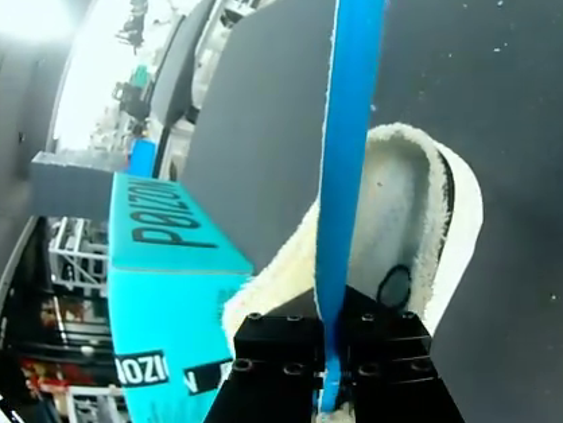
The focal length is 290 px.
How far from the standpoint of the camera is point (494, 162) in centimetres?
12.1

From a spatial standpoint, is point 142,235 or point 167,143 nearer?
point 142,235

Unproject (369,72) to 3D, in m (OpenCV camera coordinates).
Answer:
(0.020, -0.032, 0.058)

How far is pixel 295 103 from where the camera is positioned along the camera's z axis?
0.283 metres

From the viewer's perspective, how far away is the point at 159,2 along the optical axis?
3603mm

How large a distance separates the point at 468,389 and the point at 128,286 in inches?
10.82

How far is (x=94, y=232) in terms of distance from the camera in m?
3.890

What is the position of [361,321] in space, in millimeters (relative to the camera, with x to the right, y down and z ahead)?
(25, 37, 86)

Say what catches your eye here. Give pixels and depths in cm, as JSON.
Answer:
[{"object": "blue insole", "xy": [349, 86], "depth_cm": 6.0}]

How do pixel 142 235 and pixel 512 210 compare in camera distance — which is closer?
pixel 512 210

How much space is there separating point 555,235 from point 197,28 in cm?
130.2

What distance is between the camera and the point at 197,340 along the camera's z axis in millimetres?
292

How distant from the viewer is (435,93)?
15.3cm

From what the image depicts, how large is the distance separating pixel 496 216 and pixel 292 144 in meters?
0.201

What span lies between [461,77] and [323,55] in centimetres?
15.5

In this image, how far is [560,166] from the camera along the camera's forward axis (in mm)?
88

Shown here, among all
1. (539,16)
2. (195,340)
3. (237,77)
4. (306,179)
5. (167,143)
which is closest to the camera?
(539,16)

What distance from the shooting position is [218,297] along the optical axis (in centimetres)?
29.2
